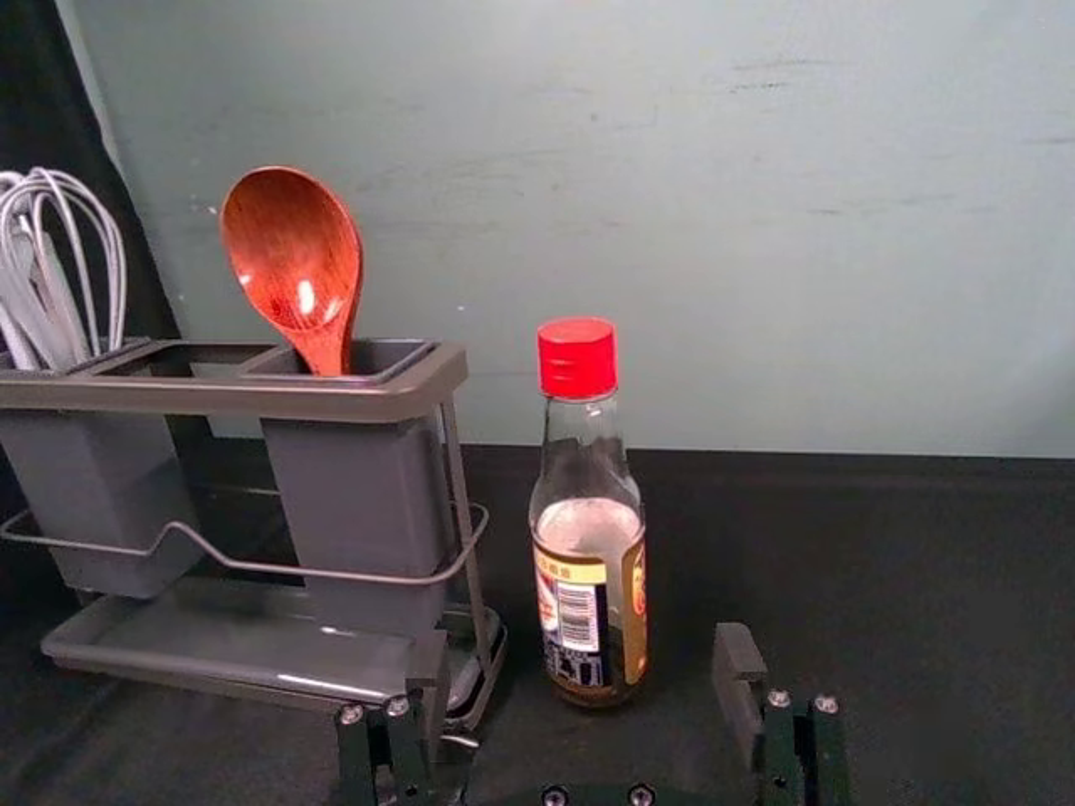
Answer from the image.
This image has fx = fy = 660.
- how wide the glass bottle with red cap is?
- 4.5 centimetres
